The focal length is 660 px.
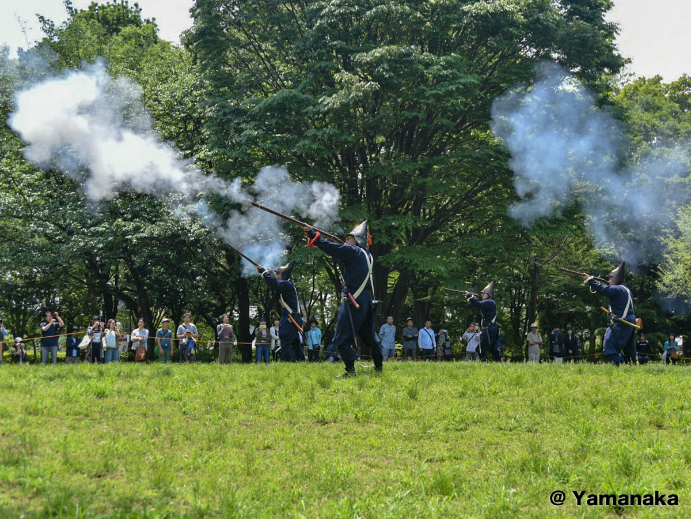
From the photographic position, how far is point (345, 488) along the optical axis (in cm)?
575

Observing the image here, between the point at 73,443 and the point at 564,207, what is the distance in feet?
73.0

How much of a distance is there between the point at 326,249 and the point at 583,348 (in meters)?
37.3

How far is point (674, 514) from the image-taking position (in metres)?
4.98

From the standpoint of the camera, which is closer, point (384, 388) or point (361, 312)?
point (384, 388)

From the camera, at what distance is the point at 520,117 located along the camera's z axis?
23.5m

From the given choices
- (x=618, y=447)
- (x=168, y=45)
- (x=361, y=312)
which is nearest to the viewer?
(x=618, y=447)

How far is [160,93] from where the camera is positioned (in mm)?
29391

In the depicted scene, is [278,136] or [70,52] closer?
[278,136]

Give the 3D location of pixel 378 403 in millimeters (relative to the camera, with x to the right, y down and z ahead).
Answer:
(439, 1913, 8695)

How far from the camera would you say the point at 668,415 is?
315 inches

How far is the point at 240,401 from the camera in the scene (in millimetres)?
8633

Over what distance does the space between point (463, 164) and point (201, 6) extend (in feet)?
39.5

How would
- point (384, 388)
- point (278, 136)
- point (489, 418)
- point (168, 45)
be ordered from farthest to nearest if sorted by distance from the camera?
point (168, 45) → point (278, 136) → point (384, 388) → point (489, 418)

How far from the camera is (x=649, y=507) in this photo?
16.9 ft

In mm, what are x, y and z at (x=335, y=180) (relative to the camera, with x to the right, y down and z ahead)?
(-364, -3009, 25094)

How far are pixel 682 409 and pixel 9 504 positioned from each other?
24.9ft

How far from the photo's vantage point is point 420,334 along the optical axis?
2420 centimetres

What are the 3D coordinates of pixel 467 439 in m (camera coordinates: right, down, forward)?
(1.36, 2.00, 7.28)

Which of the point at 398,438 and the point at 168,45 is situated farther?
the point at 168,45

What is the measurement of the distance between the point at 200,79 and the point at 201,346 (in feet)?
66.2

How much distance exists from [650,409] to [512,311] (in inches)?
1570

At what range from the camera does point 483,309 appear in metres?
19.5
